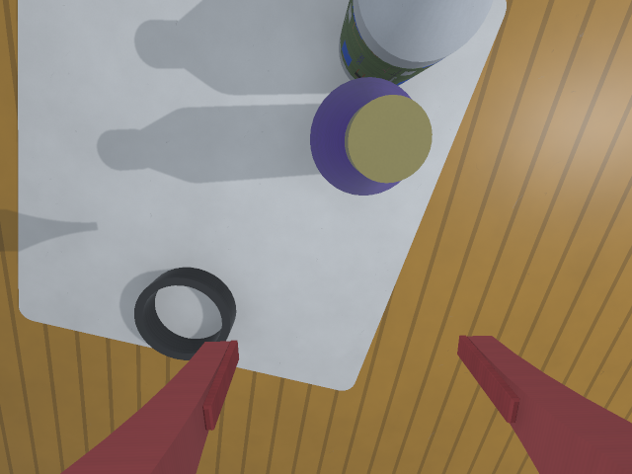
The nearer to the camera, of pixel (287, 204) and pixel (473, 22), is pixel (473, 22).
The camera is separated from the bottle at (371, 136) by 10.9 cm.
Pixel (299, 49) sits 25.0 cm from the camera.
